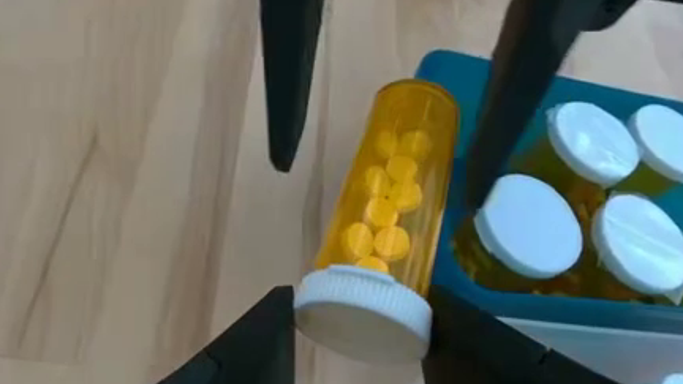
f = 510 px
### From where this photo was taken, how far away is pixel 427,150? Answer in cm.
Around 11.5cm

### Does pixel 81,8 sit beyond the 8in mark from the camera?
Yep

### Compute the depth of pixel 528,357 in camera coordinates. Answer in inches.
Around 2.8in

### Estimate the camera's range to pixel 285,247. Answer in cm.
Around 24.7cm

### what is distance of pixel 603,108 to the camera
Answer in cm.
Around 28.0cm

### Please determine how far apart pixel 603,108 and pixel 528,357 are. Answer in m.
Around 0.245m

